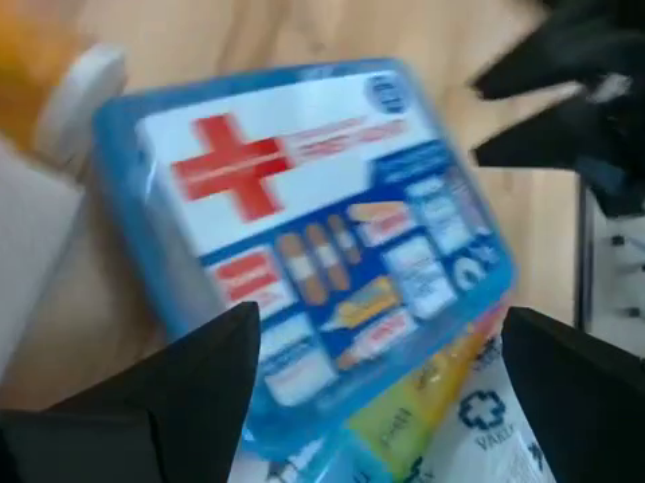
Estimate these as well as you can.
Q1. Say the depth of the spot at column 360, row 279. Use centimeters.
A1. 16.7

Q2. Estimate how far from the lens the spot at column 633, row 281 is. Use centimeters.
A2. 178.5

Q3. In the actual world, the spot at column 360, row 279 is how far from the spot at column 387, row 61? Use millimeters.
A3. 118

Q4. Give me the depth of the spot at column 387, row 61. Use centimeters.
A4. 21.7

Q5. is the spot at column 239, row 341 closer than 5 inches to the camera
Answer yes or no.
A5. Yes

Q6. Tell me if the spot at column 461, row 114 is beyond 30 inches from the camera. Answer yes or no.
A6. No

